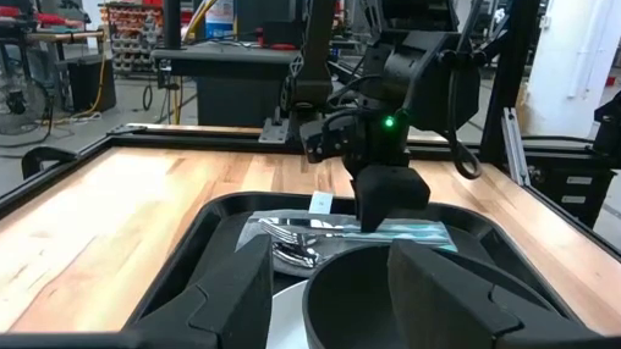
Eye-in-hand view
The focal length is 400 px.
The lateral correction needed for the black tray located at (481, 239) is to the right.
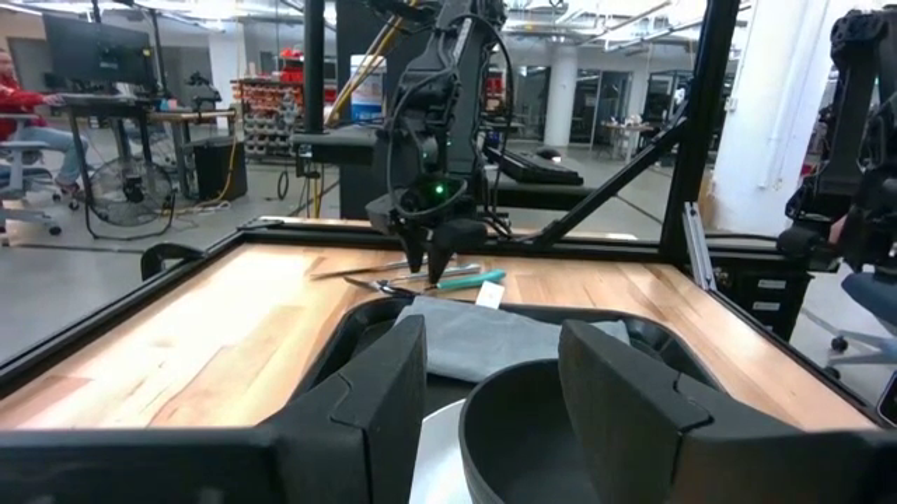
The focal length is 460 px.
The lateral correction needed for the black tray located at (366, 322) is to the left.
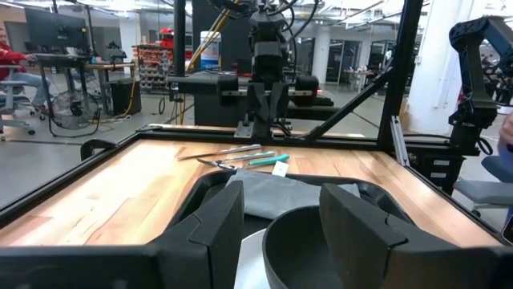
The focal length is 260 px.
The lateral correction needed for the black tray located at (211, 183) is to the left.
